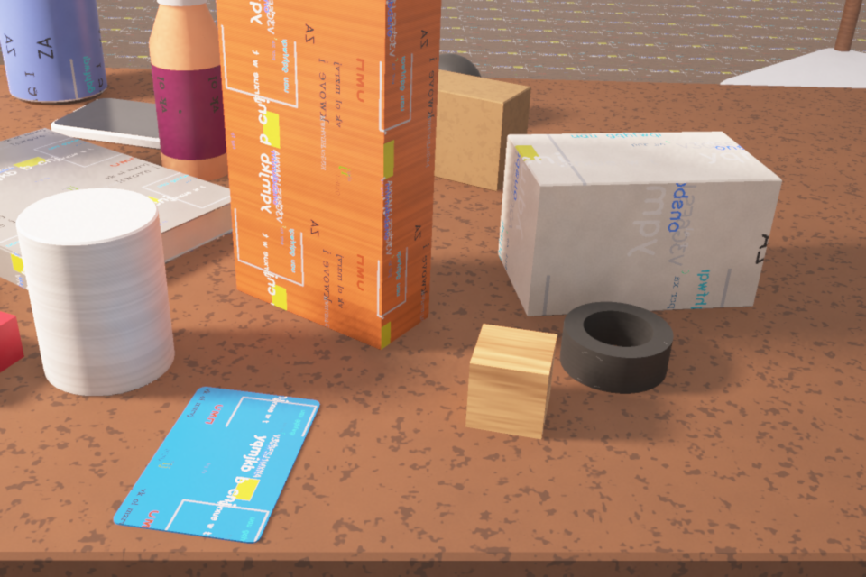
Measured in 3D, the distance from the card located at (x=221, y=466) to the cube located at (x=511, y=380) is 12 cm.
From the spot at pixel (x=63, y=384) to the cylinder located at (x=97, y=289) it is 5 cm.
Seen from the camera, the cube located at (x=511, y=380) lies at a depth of 37 cm.
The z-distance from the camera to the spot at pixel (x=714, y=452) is 38 cm.
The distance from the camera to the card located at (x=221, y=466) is 36 cm.
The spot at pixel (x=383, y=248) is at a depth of 41 cm.
